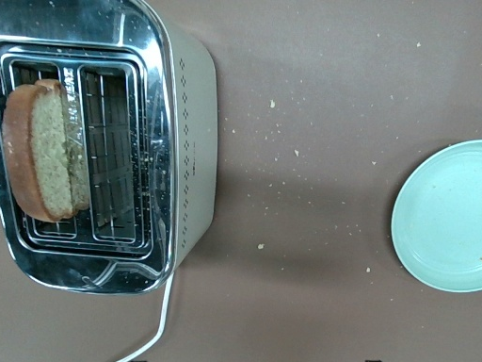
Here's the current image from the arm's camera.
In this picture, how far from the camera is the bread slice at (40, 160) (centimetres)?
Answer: About 25.4 centimetres from the camera.
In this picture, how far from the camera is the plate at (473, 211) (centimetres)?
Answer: About 46.8 centimetres from the camera.
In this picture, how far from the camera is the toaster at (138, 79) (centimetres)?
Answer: About 26.9 centimetres from the camera.
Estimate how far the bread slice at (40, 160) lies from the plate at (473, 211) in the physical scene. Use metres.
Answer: The distance is about 0.470 metres.
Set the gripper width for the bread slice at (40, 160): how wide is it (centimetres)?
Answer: Close to 4.7 centimetres.
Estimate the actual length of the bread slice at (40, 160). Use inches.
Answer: It measures roughly 3.8 inches.
